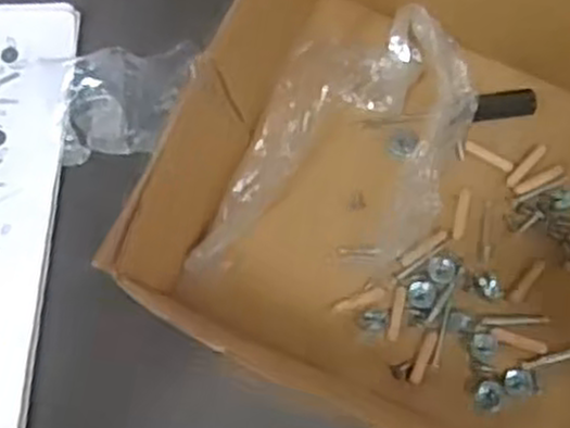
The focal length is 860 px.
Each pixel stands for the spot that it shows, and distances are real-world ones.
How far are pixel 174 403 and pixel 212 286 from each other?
65 millimetres

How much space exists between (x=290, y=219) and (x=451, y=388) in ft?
0.392

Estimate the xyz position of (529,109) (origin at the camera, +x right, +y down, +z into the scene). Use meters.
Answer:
(0.133, -0.057, 0.453)

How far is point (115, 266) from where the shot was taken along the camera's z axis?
14.10 inches

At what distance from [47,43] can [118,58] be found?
0.181ft

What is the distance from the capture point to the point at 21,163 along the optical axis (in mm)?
487

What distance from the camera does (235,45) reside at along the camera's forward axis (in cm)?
39.0

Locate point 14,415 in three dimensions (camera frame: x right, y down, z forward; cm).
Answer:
(-13.5, 10.0, 45.5)

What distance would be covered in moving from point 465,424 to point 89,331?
0.199 metres

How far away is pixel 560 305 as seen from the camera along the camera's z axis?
44.2 cm

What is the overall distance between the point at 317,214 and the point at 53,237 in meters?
0.142

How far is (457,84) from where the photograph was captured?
0.450 meters

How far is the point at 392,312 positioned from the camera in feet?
1.470

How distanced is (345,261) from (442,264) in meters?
0.051

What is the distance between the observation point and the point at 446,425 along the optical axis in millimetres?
434

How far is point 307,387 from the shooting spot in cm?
44.7

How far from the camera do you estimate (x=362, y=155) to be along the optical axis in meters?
0.465

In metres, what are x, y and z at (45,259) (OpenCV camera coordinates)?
(-0.127, 0.023, 0.473)
